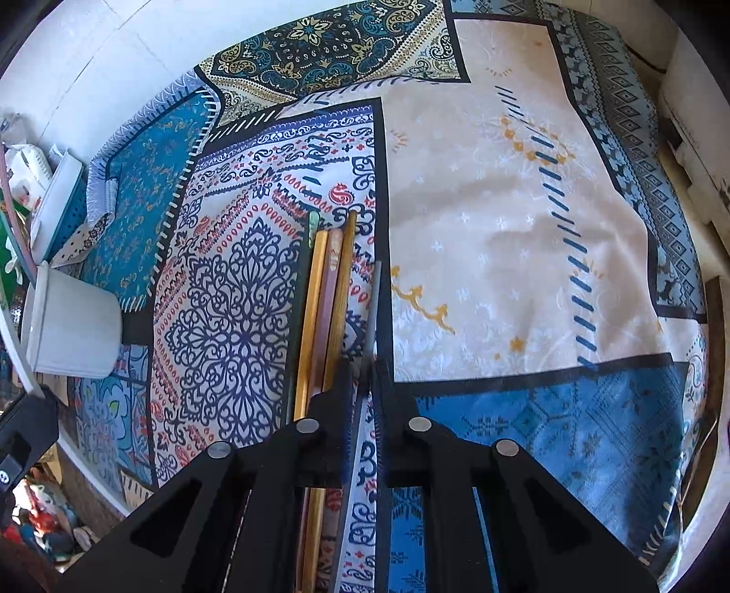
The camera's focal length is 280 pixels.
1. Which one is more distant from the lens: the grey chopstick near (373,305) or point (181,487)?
It's the grey chopstick near (373,305).
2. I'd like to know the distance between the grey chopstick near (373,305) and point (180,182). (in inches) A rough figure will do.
8 in or so.
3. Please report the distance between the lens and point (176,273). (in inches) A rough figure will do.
About 7 in from the camera.
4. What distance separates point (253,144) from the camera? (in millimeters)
Depth: 184 mm.
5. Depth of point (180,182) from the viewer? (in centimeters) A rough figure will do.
I'd say 20 cm.
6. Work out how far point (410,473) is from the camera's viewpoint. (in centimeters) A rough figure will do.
The camera is 6 cm from point (410,473).
